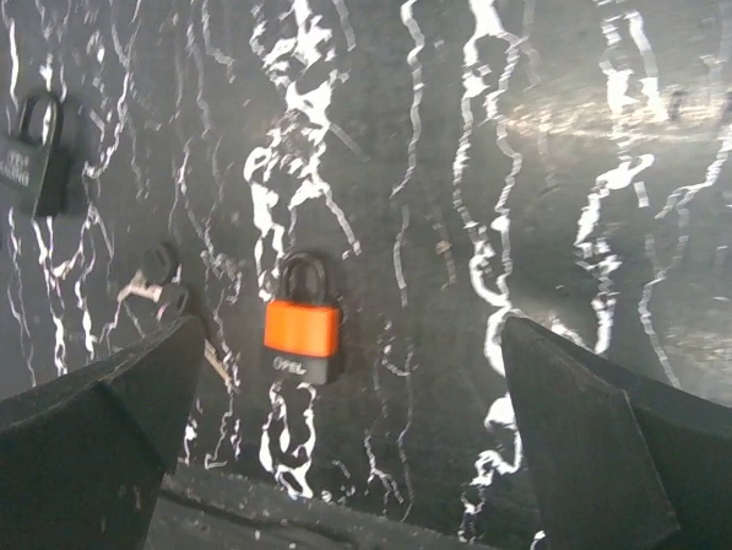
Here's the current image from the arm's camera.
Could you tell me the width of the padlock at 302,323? Approx. 42 mm
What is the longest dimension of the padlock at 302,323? Approx. 70 mm
